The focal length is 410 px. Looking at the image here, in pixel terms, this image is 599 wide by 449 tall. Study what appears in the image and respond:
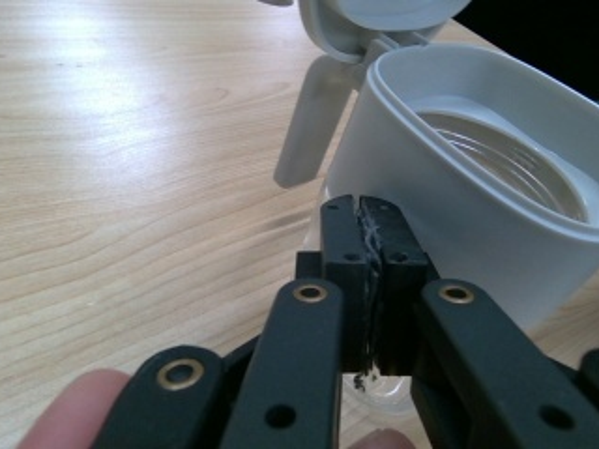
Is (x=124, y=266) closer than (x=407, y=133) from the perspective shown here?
No

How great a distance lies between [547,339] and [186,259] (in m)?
0.17

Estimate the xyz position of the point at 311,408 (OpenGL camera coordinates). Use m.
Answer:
(0.002, -0.023, -0.050)

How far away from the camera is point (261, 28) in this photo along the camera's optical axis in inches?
14.16

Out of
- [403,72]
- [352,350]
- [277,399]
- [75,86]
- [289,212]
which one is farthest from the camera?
[75,86]

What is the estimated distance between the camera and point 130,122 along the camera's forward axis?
22.9 centimetres

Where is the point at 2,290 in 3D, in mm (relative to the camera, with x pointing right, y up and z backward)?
(-106, -24, -149)

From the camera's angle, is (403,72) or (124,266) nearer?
(403,72)

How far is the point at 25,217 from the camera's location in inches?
6.76

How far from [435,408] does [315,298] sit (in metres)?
0.03

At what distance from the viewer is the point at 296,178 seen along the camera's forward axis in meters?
0.18

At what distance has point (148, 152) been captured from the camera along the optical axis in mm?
216

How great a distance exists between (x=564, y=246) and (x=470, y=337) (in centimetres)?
3.5

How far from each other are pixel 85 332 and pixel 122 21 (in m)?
0.26

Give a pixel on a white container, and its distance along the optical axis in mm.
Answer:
(482,225), 84 mm

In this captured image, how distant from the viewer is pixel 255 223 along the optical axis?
0.649ft

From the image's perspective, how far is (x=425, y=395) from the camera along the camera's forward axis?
74mm

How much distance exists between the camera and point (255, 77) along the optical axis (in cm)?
29.7
